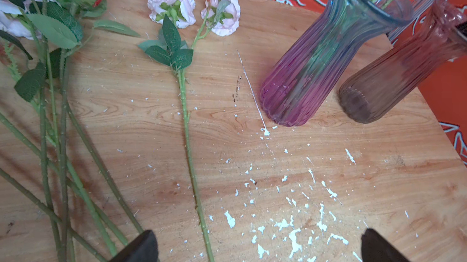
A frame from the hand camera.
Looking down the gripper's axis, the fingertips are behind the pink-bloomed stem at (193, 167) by 0.165 m.
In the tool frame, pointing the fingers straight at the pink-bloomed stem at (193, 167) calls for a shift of 0.086 m left and 0.092 m down.
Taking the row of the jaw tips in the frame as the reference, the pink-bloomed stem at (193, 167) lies above it.
